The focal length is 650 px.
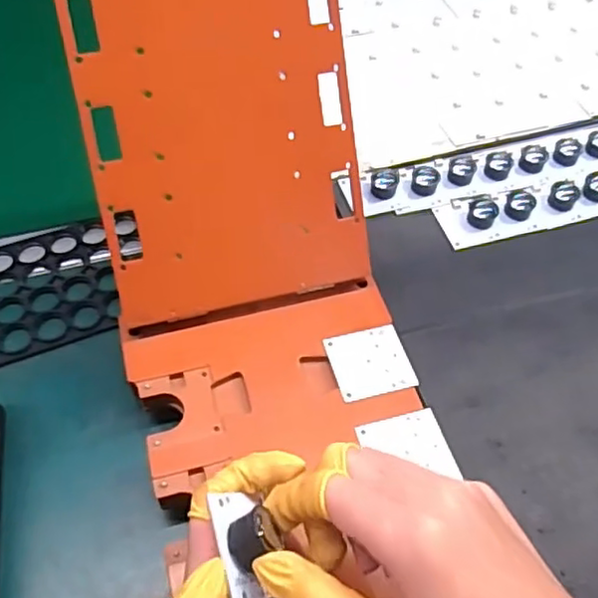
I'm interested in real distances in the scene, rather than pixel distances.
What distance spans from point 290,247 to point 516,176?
0.783 feet

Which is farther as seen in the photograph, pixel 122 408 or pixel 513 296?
pixel 513 296

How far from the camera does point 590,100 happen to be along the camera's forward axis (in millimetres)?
602

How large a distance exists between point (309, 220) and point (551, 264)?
0.667 ft

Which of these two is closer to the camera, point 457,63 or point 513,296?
point 513,296

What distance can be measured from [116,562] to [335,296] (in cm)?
20.4

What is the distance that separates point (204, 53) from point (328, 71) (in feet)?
0.250

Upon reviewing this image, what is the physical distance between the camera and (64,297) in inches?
17.82

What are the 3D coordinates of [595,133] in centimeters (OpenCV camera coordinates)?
(25.5, -14.3, 55.5)

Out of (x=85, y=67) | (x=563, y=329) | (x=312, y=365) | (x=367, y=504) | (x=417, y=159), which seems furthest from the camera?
(x=417, y=159)

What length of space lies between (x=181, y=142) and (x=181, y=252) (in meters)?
0.066

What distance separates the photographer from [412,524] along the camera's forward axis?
0.235m

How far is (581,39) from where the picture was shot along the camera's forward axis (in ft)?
2.172

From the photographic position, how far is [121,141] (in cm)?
36.4

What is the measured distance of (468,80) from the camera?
0.615 metres

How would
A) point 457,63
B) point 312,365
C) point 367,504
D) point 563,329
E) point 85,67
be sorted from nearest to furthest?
point 367,504, point 85,67, point 312,365, point 563,329, point 457,63

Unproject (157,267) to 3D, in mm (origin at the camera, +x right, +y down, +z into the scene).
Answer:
(-86, -20, 388)

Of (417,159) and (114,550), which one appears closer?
(114,550)

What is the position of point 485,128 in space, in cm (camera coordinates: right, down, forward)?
(16.6, -15.3, 57.3)

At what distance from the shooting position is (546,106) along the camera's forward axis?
1.948ft

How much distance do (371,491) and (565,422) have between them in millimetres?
212

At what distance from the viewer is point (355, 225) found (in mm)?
414

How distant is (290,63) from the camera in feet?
1.245
